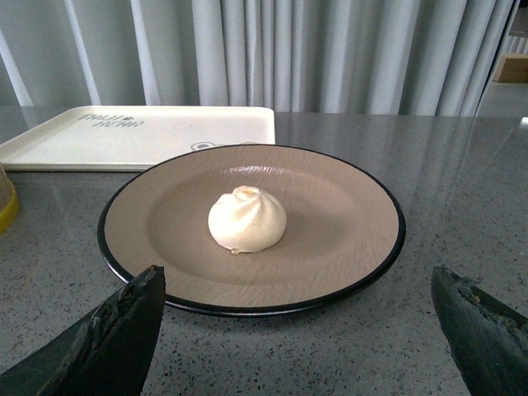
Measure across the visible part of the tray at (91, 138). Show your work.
True size ≈ 38.1 cm
Opposite edges: (12, 139), (274, 139)
Size in the image = 274 - 12 = 262 px
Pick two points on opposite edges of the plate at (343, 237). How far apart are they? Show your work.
True size ≈ 20.4 cm
Opposite edges: (98, 230), (404, 230)
Size in the image = 404 - 98 = 306 px
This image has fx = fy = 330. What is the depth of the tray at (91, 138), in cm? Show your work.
Depth = focal length * true size / size in the image = 330 * 38.1 / 262 = 48.0 cm
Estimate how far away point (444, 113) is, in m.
0.646
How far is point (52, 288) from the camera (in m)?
0.239
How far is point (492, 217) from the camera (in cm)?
32.5
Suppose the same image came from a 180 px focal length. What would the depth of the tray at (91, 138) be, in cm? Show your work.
Depth = focal length * true size / size in the image = 180 * 38.1 / 262 = 26.2 cm
